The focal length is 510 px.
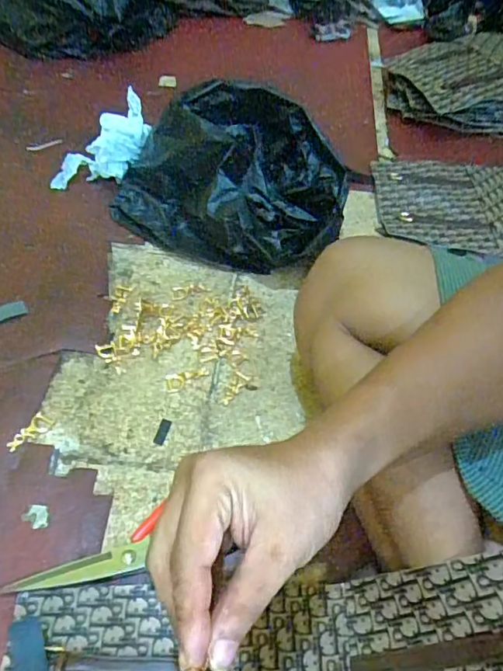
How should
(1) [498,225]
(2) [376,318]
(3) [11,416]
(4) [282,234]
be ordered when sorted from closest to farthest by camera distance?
(2) [376,318]
(3) [11,416]
(4) [282,234]
(1) [498,225]

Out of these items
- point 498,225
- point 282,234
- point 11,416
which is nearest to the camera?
point 11,416

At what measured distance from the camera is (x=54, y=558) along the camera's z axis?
16.91 inches

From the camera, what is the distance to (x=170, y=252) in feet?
2.325

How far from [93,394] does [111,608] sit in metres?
0.216

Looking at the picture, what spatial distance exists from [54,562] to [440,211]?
28.10 inches

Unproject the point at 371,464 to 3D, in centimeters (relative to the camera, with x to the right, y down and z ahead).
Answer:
(7.1, 7.6, 30.3)

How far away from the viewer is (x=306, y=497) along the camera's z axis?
26.4cm

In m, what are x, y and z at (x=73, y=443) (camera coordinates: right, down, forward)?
(-0.176, 0.106, 0.506)

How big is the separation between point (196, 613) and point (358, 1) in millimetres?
1719

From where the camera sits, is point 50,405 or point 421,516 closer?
point 421,516

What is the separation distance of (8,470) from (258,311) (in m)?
0.325

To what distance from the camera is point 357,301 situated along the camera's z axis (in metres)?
0.436

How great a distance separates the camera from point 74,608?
40.5cm

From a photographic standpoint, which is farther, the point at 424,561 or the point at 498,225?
the point at 498,225

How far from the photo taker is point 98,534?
44.7 cm

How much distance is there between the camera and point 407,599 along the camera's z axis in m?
0.373

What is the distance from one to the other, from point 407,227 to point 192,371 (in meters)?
0.412

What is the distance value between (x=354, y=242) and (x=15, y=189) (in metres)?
0.513

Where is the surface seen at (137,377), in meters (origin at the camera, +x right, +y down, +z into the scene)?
(-0.127, 0.046, 0.567)

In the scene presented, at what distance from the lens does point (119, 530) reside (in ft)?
1.480

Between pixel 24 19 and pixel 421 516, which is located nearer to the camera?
pixel 421 516

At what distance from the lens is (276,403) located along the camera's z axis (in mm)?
549
